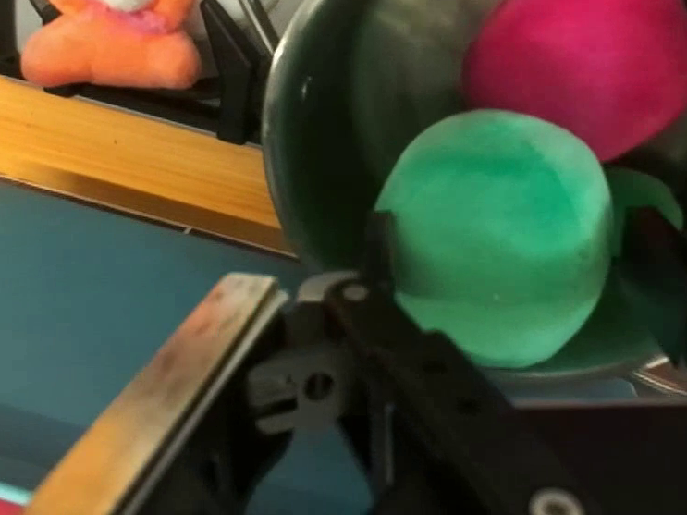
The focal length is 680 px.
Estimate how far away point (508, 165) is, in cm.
15.8
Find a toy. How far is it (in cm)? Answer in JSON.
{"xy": [496, 192], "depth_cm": 15.5}
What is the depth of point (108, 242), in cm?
22.8
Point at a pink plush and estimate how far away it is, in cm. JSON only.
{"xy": [585, 55], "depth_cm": 17.2}
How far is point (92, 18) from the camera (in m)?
0.218
